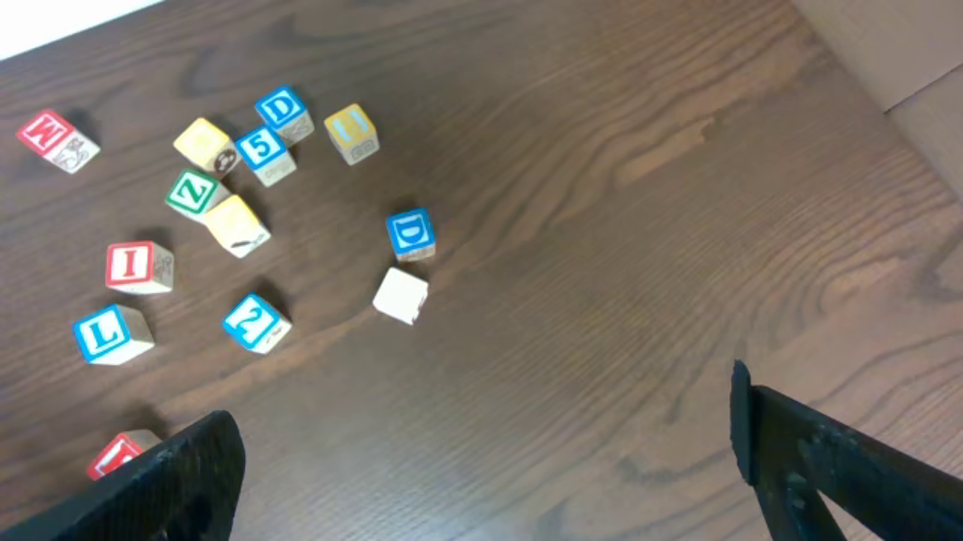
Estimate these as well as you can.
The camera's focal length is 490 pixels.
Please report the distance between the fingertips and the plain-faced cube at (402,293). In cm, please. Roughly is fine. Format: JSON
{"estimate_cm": 27}

